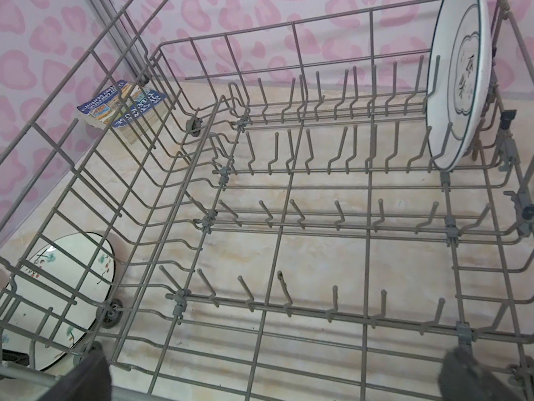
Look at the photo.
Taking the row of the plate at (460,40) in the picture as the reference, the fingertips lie below it.
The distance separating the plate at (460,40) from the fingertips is 16.1 inches.
